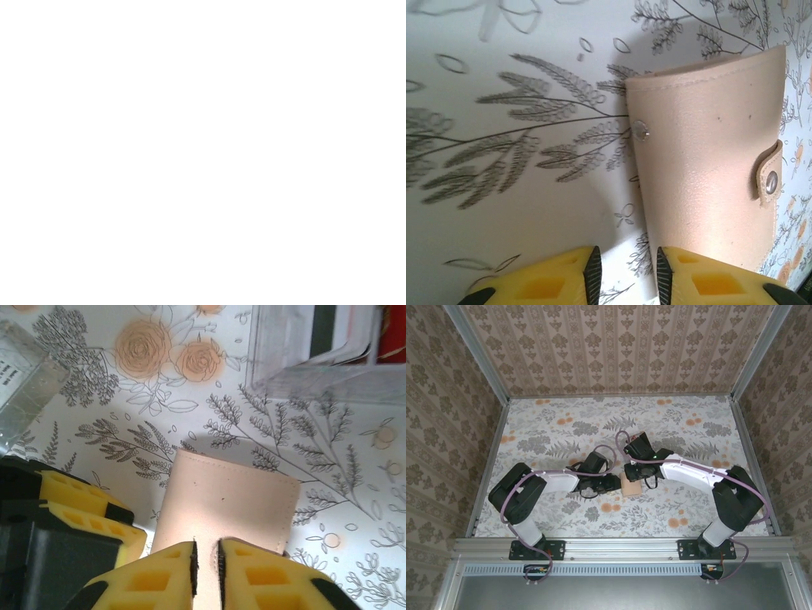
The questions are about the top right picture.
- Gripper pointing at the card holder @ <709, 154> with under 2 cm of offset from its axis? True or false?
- False
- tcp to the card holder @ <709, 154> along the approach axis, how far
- 7 mm
